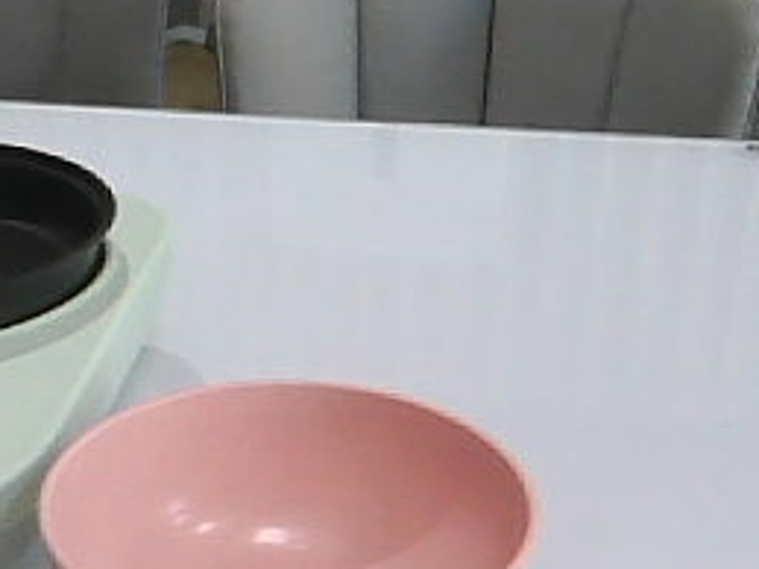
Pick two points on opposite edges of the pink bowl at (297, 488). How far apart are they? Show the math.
True span ≈ 12.9 cm
Opposite edges: (45, 536), (534, 510)
Apparent span = √((534 − 45)² + (536 − 510)²) = 490 px
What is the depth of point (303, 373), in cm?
58.6
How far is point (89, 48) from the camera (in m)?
1.776
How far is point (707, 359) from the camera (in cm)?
61.1
